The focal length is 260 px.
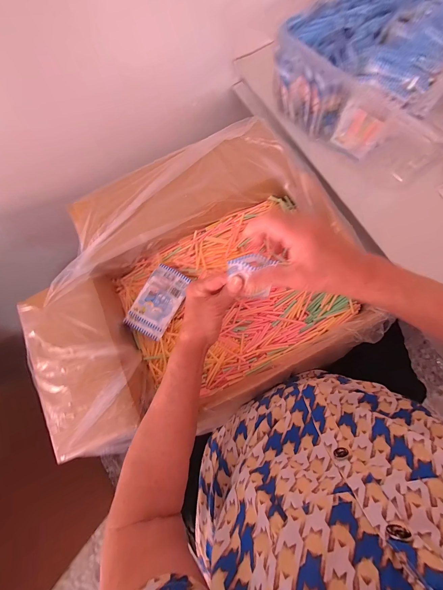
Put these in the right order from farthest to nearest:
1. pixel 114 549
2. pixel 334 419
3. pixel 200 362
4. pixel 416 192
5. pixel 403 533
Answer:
pixel 416 192
pixel 200 362
pixel 334 419
pixel 114 549
pixel 403 533

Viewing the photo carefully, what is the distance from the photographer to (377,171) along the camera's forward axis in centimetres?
44.1

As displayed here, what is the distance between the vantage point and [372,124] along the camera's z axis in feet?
1.343

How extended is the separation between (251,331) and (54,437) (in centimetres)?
32.3

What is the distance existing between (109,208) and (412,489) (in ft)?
1.639

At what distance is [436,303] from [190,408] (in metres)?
0.297

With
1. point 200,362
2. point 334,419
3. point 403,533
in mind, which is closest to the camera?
point 403,533

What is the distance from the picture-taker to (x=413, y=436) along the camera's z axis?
0.786 ft

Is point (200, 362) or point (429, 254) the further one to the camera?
point (429, 254)

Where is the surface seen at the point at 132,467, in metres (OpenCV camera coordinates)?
(-0.098, 0.189, 0.279)

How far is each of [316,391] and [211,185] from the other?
0.346 meters

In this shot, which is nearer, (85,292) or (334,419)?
(334,419)

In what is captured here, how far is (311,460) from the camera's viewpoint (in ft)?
0.879

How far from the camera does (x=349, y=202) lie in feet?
1.582

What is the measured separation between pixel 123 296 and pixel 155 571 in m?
0.359

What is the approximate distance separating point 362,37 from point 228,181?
0.934ft

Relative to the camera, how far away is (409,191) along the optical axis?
43.4cm

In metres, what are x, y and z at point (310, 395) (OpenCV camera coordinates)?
(0.110, 0.125, 0.318)

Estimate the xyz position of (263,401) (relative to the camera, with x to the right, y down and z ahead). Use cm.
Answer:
(5.8, 14.9, 35.7)

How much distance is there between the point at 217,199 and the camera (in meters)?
0.414

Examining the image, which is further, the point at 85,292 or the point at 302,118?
the point at 302,118

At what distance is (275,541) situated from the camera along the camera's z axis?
19.4 centimetres

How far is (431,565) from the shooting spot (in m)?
0.154
